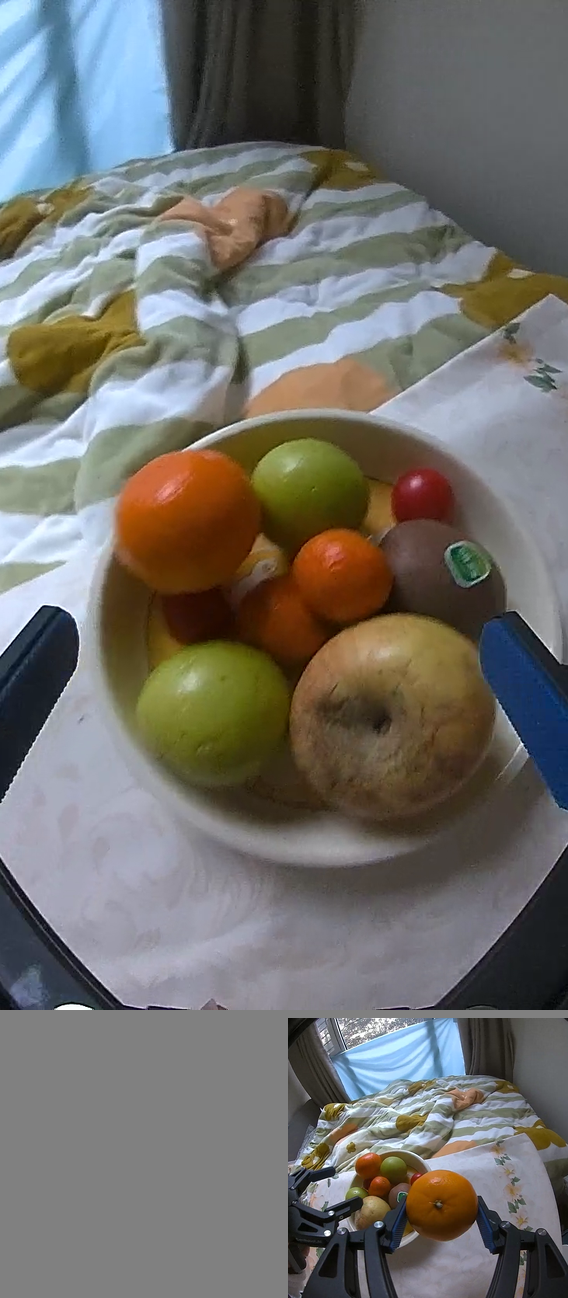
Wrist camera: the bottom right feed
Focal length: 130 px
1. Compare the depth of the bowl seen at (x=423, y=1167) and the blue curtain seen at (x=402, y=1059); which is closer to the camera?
the bowl
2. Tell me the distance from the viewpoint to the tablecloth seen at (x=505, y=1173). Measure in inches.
~8.8 in
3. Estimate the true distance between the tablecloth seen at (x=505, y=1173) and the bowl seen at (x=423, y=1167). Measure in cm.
~15.8 cm
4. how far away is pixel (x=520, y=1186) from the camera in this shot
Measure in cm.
~19.8 cm
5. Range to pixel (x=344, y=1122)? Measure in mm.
~746 mm
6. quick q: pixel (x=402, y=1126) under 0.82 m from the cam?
yes
